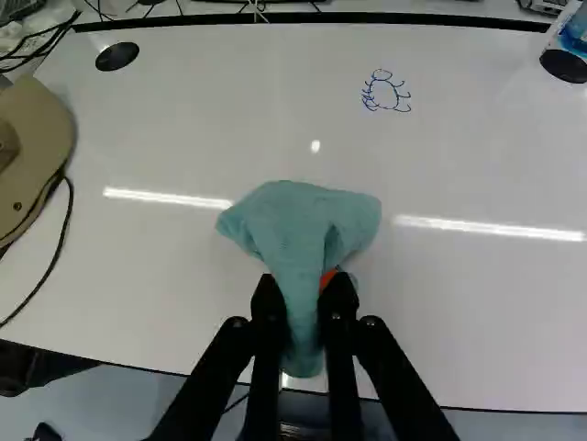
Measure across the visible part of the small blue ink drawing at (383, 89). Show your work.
Actual size ≈ 7.1 cm
Edges: (361, 88), (406, 91)
Apparent size = sqrt((406 - 361)^2 + (91 - 88)^2) = 45 px
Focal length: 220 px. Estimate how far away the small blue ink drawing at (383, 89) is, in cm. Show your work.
Distance = focal length * actual size / apparent size = 220 * 7.1 / 45 = 34.7 cm
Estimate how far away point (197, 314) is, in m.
0.235
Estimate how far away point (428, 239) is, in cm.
25.8
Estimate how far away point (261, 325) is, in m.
0.120
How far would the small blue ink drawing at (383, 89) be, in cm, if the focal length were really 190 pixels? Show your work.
Distance = focal length * actual size / apparent size = 190 * 7.1 / 45 = 30.0 cm
